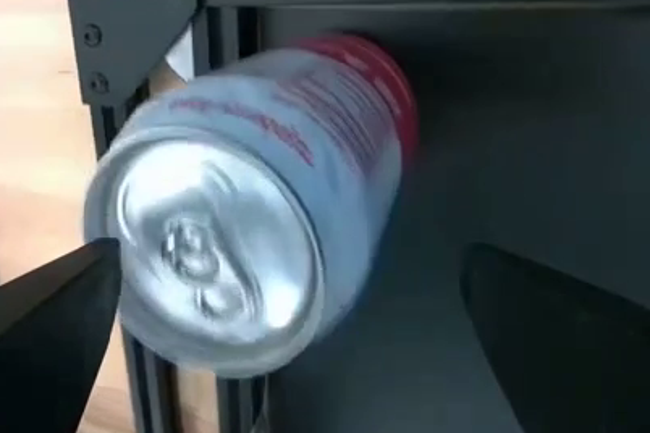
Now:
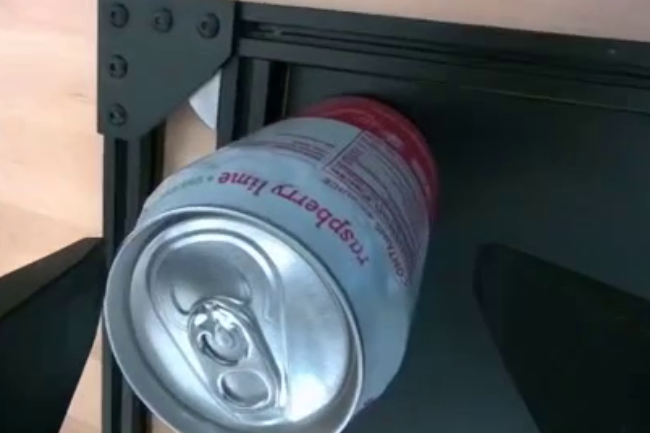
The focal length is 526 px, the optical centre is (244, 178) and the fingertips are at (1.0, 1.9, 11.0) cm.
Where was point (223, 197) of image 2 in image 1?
[175, 119]
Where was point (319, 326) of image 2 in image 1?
[279, 232]
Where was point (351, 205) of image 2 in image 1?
[298, 113]
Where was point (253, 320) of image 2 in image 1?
[219, 237]
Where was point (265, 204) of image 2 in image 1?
[213, 119]
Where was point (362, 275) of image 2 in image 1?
[313, 176]
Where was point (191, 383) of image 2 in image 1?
[176, 306]
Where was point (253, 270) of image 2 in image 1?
[211, 186]
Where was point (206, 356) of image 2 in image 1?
[183, 277]
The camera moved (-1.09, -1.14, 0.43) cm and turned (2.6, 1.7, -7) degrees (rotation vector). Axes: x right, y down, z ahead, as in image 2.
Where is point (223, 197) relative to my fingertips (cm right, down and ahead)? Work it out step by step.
Match in image 1: (175, 119)
Lens distortion: small
Without the rotation = (175, 119) rotated by (-2.6, -1.7, 7) degrees = (166, 134)
Shift in y = 134 − 197 = -63 px
Pixels from centre = 134 − 178 = -44 px
Depth = (focal length × move down − pixels from centre × move ahead) ÷ shift = (526 × (-1.14) − (-44) × 0.43) ÷ (-63) = (-599.64 − (-18.92)) ÷ (-63) = -580.72 ÷ (-63) = 9.2 cm
Right of the camera = (x − centre x) × depth ÷ focal length = (223 − 244) × 9.2 ÷ 526 = -0.4 cm
Down from the camera = (y − centre y) × depth ÷ focal length = (197 − 178) × 9.2 ÷ 526 = 0.3 cm
From the fingertips = (right, down, depth) − fingertips = (-0.4, 0.3, 9.2) − (1.0, 1.9, 11.0) = (-1.4, -1.6, -1.8) cm
Between the fingers? no
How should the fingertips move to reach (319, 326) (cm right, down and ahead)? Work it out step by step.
Match in image 1: (279, 232)
Lens distortion: small
Without the rotation = (279, 232) rotated by (-2.6, -1.7, 7) degrees = (255, 259)
Shift in y = 259 − 326 = -67 px
Pixels from centre = 259 − 178 = 81 px
Depth = (focal length × move down − pixels from centre × move ahead) ÷ shift = (526 × (-1.14) − 81 × 0.43) ÷ (-67) = (-599.64 − 34.83) ÷ (-67) = -634.47 ÷ (-67) = 9.5 cm
Right of the camera = (x − centre x) × depth ÷ focal length = (319 − 244) × 9.5 ÷ 526 = 1.4 cm
Down from the camera = (y − centre y) × depth ÷ focal length = (326 − 178) × 9.5 ÷ 526 = 2.7 cm
From the fingertips = (right, down, depth) − fingertips = (1.4, 2.7, 9.5) − (1.0, 1.9, 11.0) = (0.4, 0.8, -1.5) cm
Between the fingers? yes
